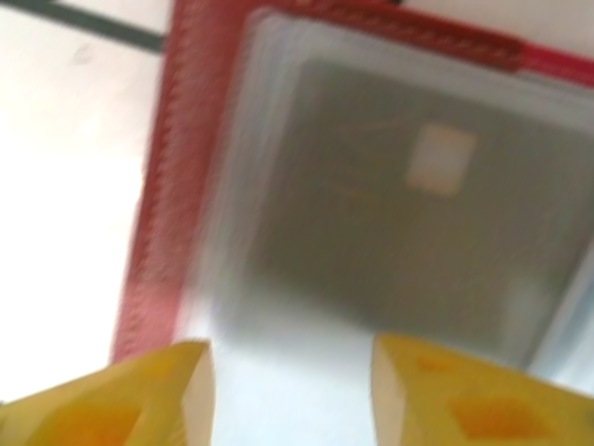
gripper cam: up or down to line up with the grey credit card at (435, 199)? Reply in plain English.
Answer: Move the hand up.
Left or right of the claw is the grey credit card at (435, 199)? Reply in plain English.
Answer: Right.
